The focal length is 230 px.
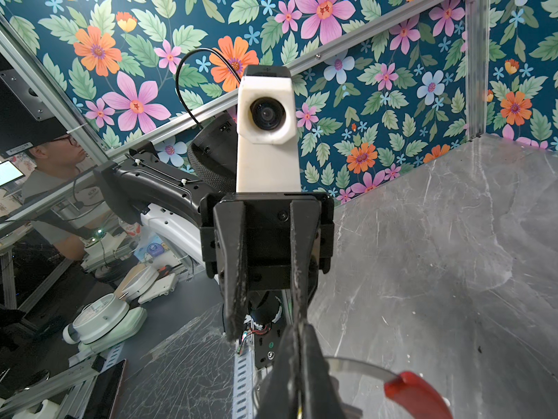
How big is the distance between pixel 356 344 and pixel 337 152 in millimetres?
503

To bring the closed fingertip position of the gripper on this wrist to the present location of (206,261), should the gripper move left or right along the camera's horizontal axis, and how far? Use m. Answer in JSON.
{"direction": "left", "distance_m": 0.056}

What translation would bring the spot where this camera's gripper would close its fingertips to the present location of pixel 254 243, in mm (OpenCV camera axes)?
(-24, -24, 85)

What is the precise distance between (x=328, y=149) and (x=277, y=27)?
0.326m

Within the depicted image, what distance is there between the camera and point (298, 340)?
8.4cm

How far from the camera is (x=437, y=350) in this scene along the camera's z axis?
344 mm

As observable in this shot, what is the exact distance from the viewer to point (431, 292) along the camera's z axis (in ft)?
1.337

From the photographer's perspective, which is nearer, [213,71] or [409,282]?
[409,282]

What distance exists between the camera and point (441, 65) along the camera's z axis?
0.630m

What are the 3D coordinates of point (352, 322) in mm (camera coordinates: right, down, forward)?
(141, 197, 436)

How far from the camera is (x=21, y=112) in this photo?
0.638 m

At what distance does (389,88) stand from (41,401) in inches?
45.91

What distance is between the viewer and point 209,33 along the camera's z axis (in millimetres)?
551

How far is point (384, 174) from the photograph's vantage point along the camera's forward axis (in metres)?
0.769

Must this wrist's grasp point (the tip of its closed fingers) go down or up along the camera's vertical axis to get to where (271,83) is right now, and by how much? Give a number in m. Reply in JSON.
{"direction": "up", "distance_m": 0.116}

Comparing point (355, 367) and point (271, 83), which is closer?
point (271, 83)

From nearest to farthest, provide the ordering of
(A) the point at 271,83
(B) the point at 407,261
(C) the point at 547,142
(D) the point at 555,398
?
(A) the point at 271,83
(D) the point at 555,398
(B) the point at 407,261
(C) the point at 547,142

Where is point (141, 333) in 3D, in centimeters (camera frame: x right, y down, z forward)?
(-36.0, 30.7, 67.1)

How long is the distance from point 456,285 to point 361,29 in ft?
1.891

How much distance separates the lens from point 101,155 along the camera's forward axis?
0.626 m

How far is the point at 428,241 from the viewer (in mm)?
486

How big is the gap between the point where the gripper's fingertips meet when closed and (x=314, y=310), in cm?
42.8

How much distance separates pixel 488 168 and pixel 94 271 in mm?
1618

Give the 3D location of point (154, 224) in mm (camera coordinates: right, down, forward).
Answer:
(-208, 23, 420)

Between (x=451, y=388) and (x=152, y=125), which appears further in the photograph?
(x=152, y=125)

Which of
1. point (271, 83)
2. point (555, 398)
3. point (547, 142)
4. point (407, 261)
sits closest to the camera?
point (271, 83)

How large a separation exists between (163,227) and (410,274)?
1.533 feet
